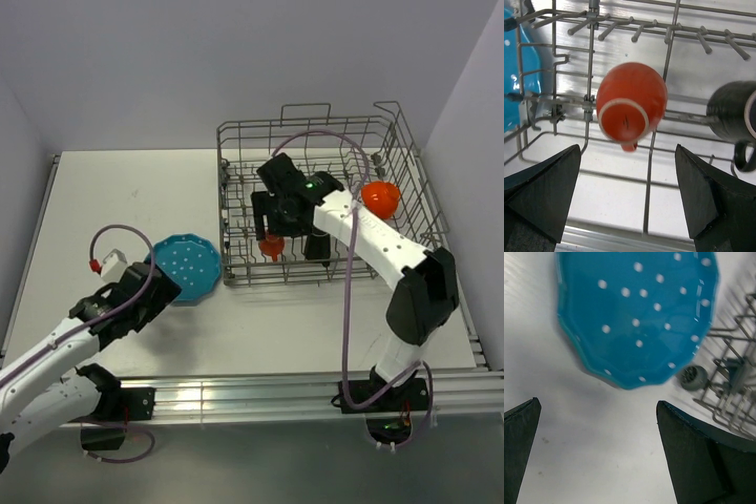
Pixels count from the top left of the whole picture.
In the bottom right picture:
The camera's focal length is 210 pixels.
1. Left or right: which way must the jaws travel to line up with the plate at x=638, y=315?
right
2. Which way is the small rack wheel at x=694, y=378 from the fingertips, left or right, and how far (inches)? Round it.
right: 5
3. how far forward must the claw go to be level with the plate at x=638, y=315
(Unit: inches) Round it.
4
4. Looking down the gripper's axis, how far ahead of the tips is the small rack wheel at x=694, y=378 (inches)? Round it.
3
